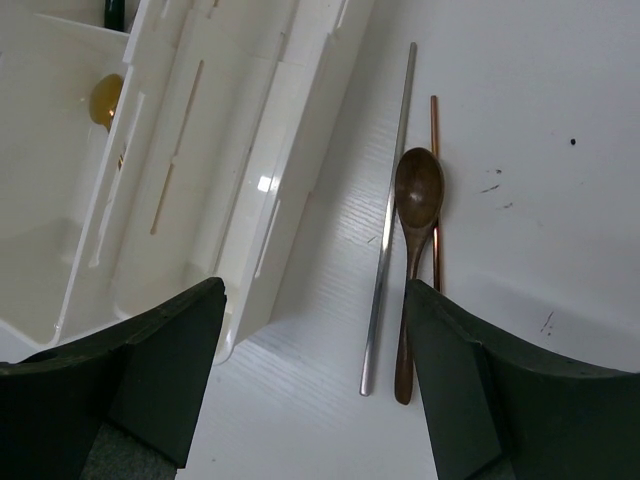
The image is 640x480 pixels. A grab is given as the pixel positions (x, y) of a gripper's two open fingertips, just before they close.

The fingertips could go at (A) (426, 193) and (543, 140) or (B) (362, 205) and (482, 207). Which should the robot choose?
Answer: B

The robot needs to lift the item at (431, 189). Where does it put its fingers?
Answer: [[365, 204], [481, 188]]

